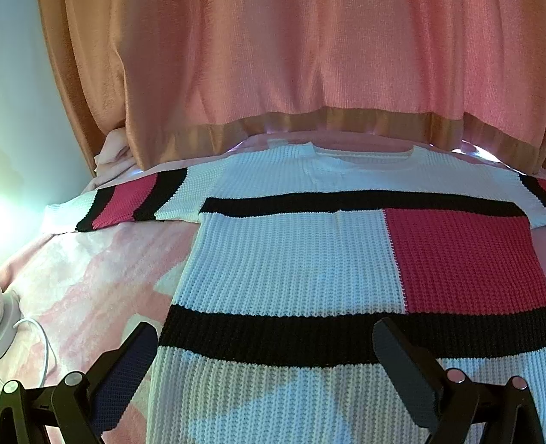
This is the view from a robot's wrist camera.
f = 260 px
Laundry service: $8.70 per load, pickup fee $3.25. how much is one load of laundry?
One load costs $8.70.

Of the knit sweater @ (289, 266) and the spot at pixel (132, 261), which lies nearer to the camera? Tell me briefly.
Should be the knit sweater @ (289, 266).

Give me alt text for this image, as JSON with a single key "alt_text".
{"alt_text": "Striped long-sleeved sweater laid flat in front of a pink curtain, seen from a robot gripper's camera"}

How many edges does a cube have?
12 edges

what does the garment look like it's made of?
Ribbed knit fabric

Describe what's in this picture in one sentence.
A white, black and dark red knit sweater is spread out on a pale pink and white surface in front of a pink curtain, with dark gripper fingers at the bottom of the frame.

